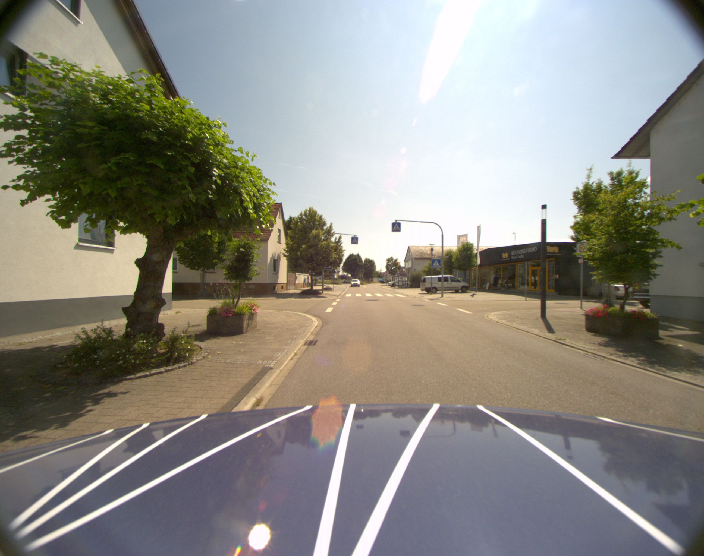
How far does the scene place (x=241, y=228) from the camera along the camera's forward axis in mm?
6317

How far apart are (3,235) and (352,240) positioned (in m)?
23.7

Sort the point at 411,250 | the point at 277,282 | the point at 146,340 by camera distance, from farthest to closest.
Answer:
the point at 411,250 → the point at 277,282 → the point at 146,340

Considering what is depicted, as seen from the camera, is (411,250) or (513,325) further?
(411,250)

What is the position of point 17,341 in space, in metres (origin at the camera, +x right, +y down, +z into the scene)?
(-7.14, 1.29, 5.26)

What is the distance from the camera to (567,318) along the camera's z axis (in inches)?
406

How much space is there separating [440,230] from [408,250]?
5354 centimetres

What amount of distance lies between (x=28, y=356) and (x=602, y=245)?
14.4 meters

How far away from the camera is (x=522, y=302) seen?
57.5 ft

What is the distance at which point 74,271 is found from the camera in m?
6.31

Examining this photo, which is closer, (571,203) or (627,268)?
(627,268)

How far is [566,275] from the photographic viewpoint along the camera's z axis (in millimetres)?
19968

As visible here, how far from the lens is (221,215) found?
4.23m

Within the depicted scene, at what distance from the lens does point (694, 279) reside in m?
8.01

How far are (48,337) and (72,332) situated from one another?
0.48 metres

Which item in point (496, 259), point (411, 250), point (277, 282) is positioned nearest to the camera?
point (277, 282)

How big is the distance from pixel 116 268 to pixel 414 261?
208 feet

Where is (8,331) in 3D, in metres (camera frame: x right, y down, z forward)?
(-7.14, 1.06, 5.11)

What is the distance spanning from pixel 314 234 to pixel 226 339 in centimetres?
1586

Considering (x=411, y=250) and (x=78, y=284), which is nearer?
(x=78, y=284)

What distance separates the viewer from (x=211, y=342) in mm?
6348

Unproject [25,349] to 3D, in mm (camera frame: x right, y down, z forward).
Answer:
(-6954, 1452, 5252)

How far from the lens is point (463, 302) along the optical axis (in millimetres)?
17895
